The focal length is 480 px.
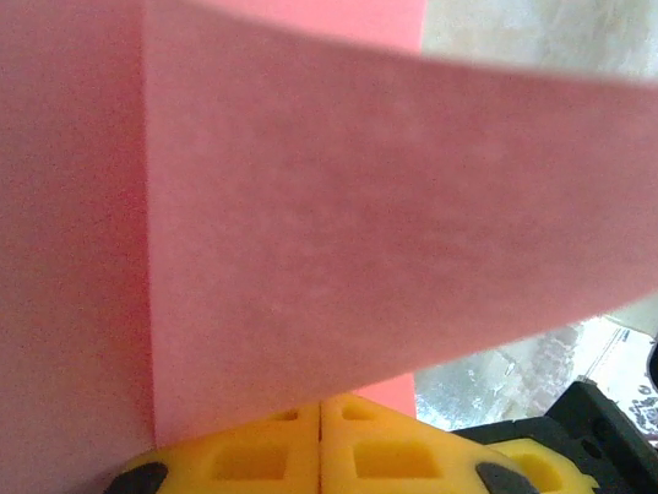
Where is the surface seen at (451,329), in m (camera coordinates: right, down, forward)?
(0.019, 0.013, 0.077)

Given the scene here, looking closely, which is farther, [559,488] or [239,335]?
[559,488]

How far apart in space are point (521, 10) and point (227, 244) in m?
0.087

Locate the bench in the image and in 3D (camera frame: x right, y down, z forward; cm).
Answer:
(544,12), at (5.2, -5.6, 11.5)

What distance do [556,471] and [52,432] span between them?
0.120 m

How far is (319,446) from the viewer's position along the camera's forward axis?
0.231 feet

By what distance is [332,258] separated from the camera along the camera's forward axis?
6.6 cm

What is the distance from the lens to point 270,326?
2.72 inches

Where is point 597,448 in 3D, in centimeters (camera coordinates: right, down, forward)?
(7.7, 5.8, 14.0)

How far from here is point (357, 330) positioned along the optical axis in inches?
2.88

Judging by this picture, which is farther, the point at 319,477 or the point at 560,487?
the point at 560,487

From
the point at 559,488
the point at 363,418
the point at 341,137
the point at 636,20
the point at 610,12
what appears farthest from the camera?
the point at 636,20

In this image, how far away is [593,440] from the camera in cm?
14.2

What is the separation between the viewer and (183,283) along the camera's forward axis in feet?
0.203

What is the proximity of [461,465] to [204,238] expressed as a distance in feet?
0.148

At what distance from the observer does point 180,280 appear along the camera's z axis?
61mm

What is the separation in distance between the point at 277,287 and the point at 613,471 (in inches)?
4.77

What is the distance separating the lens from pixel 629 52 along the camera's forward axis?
0.182 m
